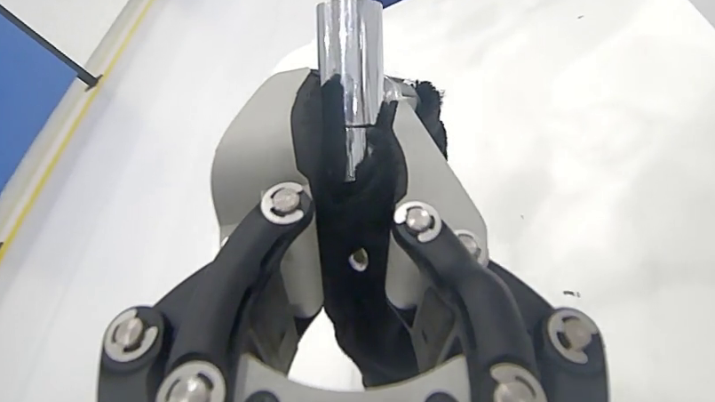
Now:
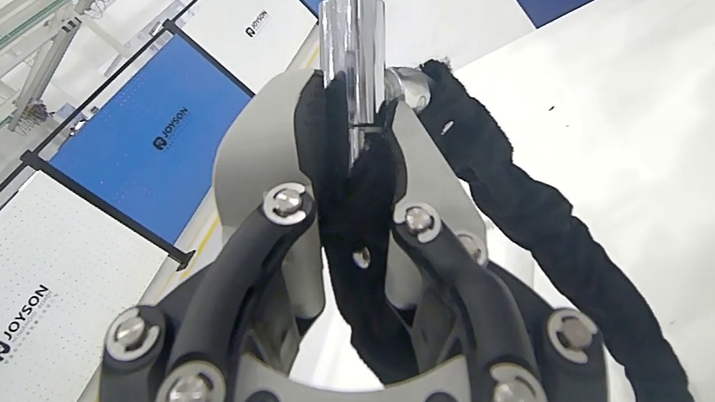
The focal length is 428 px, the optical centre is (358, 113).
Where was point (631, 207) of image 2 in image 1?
[451, 160]
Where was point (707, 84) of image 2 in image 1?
[502, 66]
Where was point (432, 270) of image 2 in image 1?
on the gripper
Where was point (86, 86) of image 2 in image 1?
out of view
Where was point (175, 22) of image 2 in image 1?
out of view
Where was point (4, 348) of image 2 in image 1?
out of view
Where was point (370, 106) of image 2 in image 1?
moved
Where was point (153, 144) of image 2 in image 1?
out of view
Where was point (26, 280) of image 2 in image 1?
out of view
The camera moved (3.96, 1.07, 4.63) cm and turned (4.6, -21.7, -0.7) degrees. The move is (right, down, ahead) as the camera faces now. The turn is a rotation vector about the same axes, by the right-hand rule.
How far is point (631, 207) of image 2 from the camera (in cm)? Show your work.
Same point in image 1: (451, 160)
Lens distortion: too large to triangulate
Estimated depth ≈ 35.2 cm
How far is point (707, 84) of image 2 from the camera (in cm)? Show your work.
Same point in image 1: (502, 66)
Lens distortion: too large to triangulate
Estimated depth ≈ 37.8 cm
